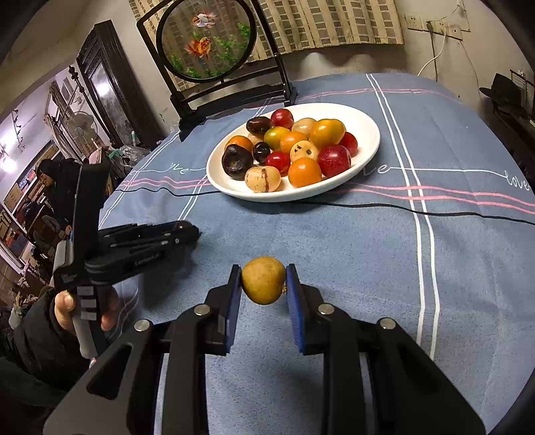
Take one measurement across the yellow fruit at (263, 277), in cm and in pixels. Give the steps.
Actual size ≈ 2.9 cm
Edges: (263, 256), (263, 305)
Size in pixels = 305 - 256 = 49 px
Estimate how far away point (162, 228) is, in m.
0.24
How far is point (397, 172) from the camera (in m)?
0.20
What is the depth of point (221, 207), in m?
0.27
